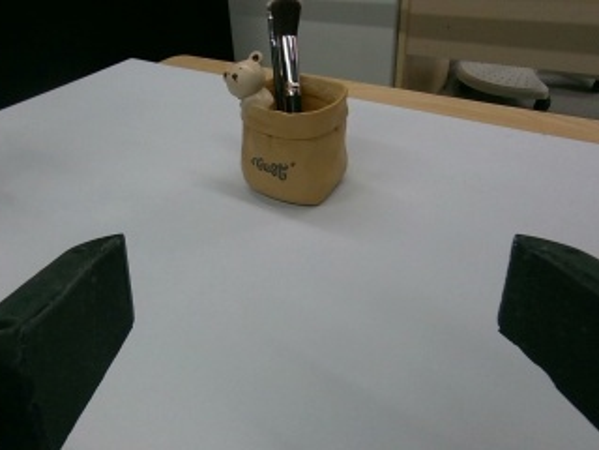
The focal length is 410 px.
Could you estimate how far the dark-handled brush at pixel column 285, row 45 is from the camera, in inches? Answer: 12.0 inches
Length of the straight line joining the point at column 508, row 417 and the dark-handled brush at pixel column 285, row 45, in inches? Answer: 10.7 inches
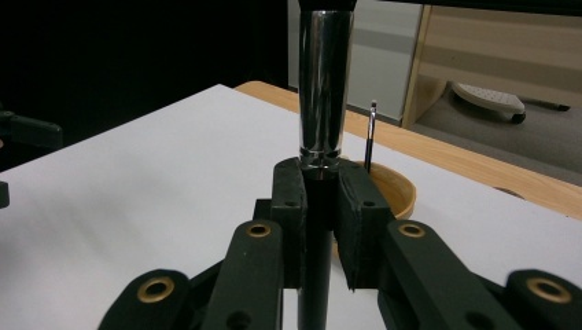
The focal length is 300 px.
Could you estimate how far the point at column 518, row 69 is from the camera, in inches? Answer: 45.2 inches
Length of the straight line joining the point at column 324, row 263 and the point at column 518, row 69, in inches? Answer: 56.1 inches
